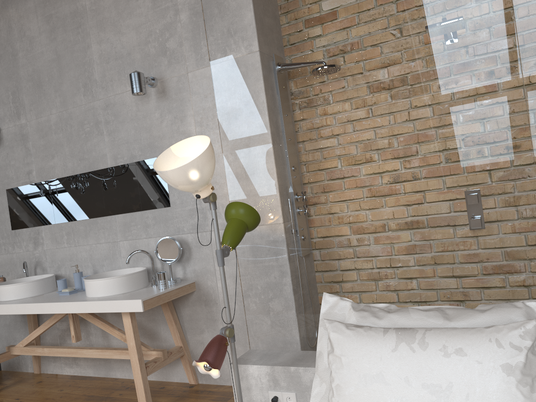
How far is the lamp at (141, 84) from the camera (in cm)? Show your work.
Opposite edges: (130, 82), (158, 82)
Real size ≈ 19.8 cm
Size in pixels = 158 − 130 = 28 px
Focal length ≈ 460 px
Distance from the camera = focal length × real size ÷ size in pixels = 460 × 19.8 ÷ 28 = 325.3 cm
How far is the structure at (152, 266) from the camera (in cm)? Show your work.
Opposite edges: (126, 259), (157, 284)
Real size ≈ 28.9 cm
Size in pixels = √((157 − 126)² + (284 − 259)²) = 40 px
Distance from the camera = focal length × real size ÷ size in pixels = 460 × 28.9 ÷ 40 = 332.4 cm
